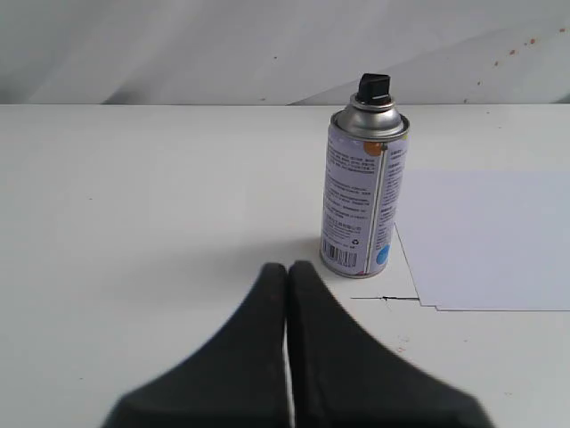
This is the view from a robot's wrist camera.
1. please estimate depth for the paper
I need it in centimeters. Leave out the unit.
41.6
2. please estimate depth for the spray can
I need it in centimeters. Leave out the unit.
32.1
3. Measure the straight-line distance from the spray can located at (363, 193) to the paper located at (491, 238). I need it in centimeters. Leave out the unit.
17.2
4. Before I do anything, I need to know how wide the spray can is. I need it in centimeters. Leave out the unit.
5.7
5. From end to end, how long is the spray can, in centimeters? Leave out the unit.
16.5
